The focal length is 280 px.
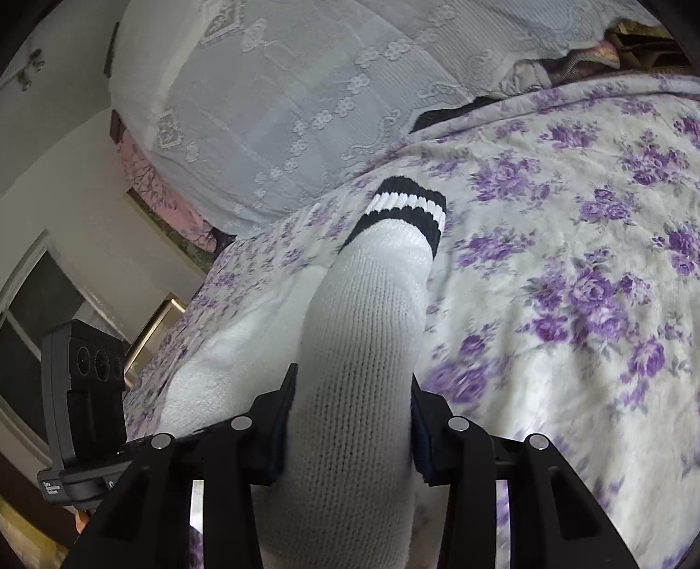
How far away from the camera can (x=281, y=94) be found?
507 millimetres

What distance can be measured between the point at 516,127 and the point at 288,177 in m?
0.568

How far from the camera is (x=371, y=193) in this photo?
35.8cm

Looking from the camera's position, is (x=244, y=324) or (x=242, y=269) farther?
(x=242, y=269)

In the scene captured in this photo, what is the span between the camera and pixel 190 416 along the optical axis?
10.5cm

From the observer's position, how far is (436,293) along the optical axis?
180mm

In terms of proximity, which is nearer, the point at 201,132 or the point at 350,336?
the point at 350,336

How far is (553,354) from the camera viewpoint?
0.105 m

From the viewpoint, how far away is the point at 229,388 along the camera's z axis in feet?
0.402

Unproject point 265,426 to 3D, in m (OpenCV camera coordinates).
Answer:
(-0.026, 0.043, 0.075)

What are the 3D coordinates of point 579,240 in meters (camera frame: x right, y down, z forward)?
(0.144, -0.031, 0.132)

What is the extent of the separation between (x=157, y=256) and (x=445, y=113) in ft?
5.394

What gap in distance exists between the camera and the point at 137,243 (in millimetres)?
1304

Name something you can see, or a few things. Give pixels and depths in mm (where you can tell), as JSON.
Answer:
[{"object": "window", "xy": [28, 319]}, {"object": "bedspread", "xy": [575, 265], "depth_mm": 126}, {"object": "sock", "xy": [363, 332], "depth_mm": 95}]

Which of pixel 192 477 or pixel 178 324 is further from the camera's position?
pixel 178 324

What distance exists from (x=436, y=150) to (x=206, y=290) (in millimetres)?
773

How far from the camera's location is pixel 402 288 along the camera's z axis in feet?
0.362

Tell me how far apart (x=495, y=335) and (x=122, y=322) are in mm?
1789
